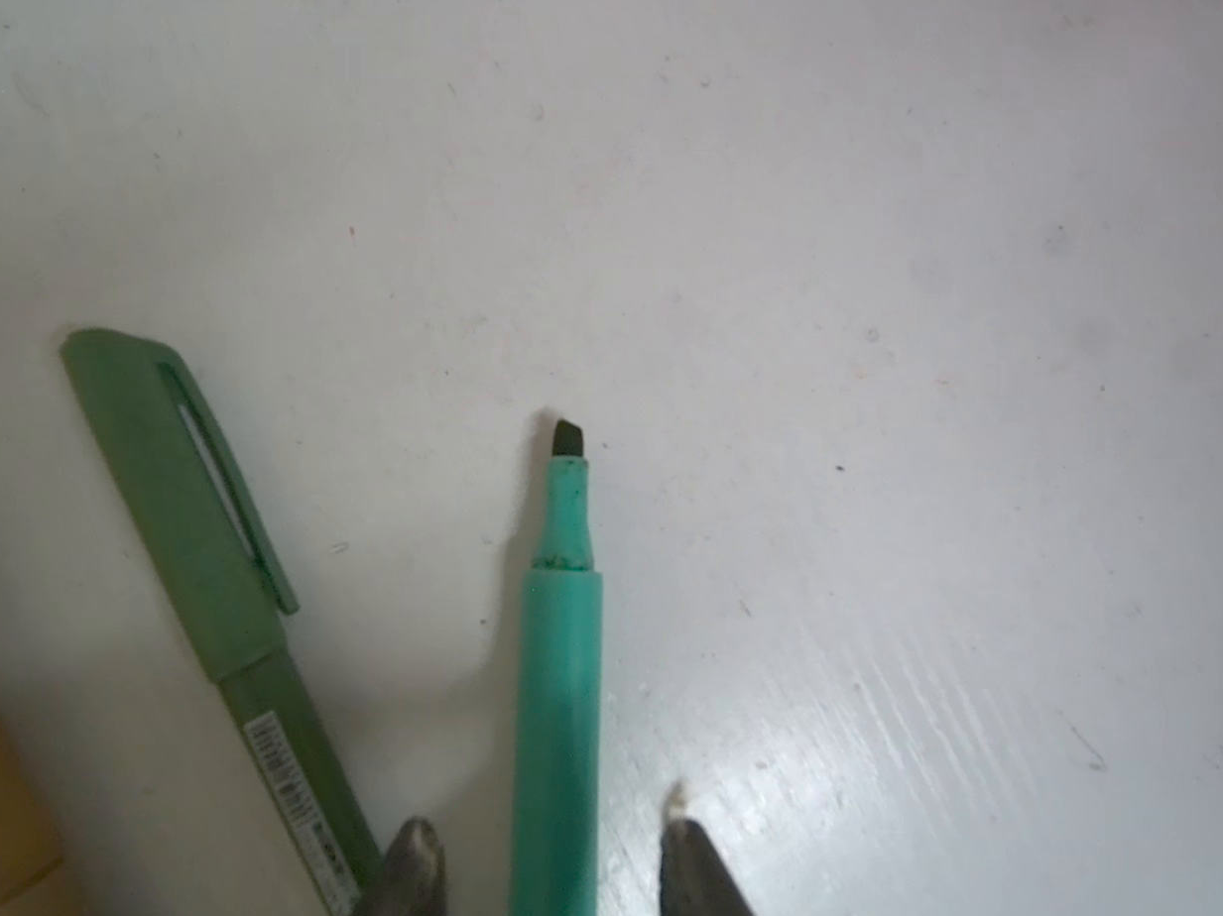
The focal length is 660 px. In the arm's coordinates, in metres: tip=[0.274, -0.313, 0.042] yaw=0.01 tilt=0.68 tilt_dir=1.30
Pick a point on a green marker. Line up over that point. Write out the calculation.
Green marker: pixel (554, 713)
Where the gripper would land: (534, 822)
Error right in the image ~ 0.003 m
Error up in the image ~ 0.016 m
Image right, in the arm's axes = (cos(yaw), sin(yaw)) = (cos(0.01), sin(0.01)) = (1.000, 0.010)
Image up, in the arm's axes = (-sin(yaw), cos(yaw)) = (-0.010, 1.000)
Move = error right * image right + error up * image up = 0.003 * (1.000, 0.010) + 0.016 * (-0.010, 1.000) = (0.003, 0.016) m
Goal = tip + move = (0.274, -0.313) + (0.003, 0.016) = (0.277, -0.297) m
Distance to move = sqrt(0.003**2 + 0.016**2) = 0.016 m
Lined up already (within 0.02 m)? 0.016 < 0.02, so yes
